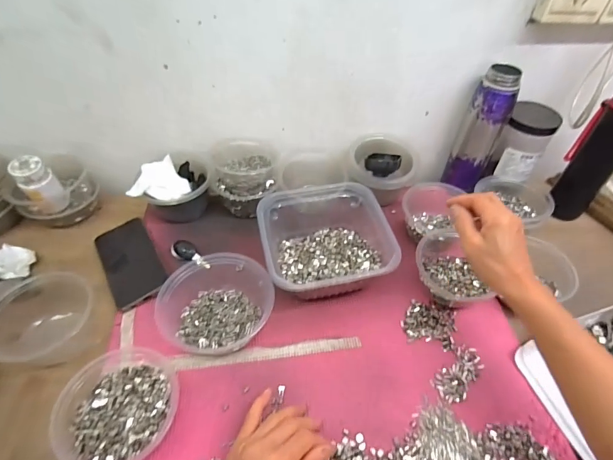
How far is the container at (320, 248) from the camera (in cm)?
52.1
